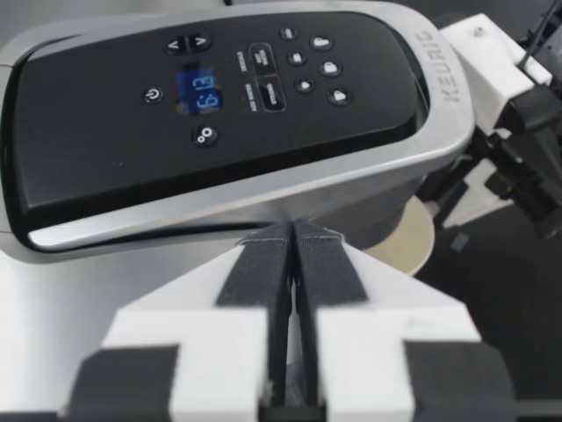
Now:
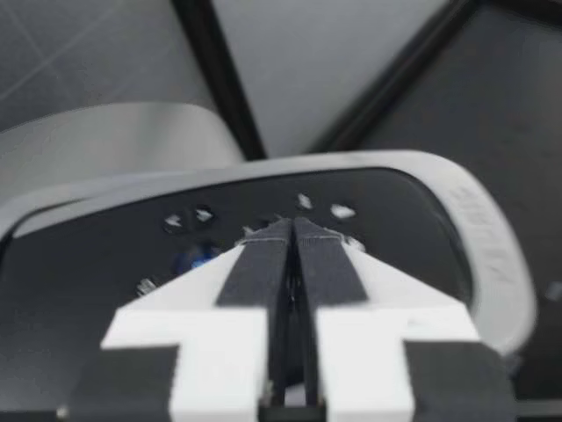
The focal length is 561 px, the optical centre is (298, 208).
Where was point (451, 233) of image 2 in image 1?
[413, 64]
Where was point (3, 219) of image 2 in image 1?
[16, 49]
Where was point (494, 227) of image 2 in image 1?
[450, 62]
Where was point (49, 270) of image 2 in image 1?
[63, 85]
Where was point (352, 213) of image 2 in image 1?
[329, 43]
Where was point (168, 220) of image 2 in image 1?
[169, 44]
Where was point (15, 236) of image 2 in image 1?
[30, 59]
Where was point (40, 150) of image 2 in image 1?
out of view
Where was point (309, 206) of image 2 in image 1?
[291, 35]
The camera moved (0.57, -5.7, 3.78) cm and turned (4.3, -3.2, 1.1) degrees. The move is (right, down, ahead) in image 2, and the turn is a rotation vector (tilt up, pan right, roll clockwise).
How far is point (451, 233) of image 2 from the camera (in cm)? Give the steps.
Same point in image 1: (413, 64)
Lens distortion: small
Without the rotation = (413, 64) rotated by (-4.3, 3.2, -1.1) degrees = (441, 104)
Shift in y = 104 - 233 = -129 px
Pixels from centre = 104 - 208 = -104 px
Depth = (focal length * move down - pixels from centre * move ahead) / shift = (561 * (-5.7) - (-104) * 3.78) / (-129) = (-3197.7 - (-393.12)) / (-129) = -2804.58 / (-129) = 21.7 cm
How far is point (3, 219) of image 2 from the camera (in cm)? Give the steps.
Same point in image 1: (16, 49)
Lens distortion: small
Without the rotation = (16, 49) rotated by (-4.3, 3.2, -1.1) degrees = (56, 102)
Shift in y = 102 - 219 = -117 px
Pixels from centre = 102 - 208 = -106 px
Depth = (focal length * move down - pixels from centre * move ahead) / shift = (561 * (-5.7) - (-106) * 3.78) / (-117) = (-3197.7 - (-400.68)) / (-117) = -2797.02 / (-117) = 23.9 cm
